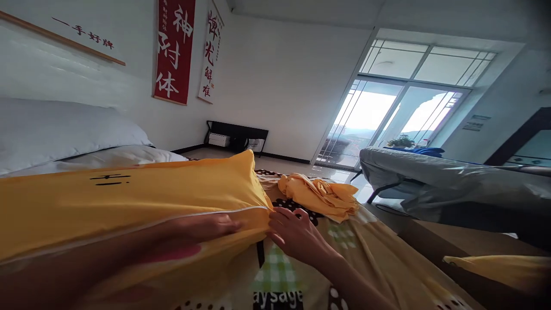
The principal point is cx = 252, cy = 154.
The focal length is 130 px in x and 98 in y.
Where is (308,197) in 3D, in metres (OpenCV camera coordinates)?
(0.261, 0.266, 0.628)

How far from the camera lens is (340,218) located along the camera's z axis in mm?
573

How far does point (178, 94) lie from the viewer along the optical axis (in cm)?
159.3

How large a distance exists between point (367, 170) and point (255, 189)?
70.17 inches

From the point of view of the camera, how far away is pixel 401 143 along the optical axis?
175.1 cm

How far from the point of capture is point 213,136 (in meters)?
2.63

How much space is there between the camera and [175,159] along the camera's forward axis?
90.6cm

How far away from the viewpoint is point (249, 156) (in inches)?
20.17

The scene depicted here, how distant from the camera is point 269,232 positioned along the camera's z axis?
285mm

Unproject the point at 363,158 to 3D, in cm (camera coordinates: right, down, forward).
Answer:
(126.3, 6.0, 153.1)

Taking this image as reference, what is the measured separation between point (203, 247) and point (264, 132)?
243.3cm

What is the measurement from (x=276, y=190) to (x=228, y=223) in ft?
1.80

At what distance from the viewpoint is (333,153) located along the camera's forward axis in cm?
311.9

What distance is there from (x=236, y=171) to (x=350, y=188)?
0.62 metres

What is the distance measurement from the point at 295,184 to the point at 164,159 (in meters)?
0.77

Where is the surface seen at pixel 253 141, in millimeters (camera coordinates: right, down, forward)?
(4, -337, 2548)

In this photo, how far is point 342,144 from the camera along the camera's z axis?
2950 mm
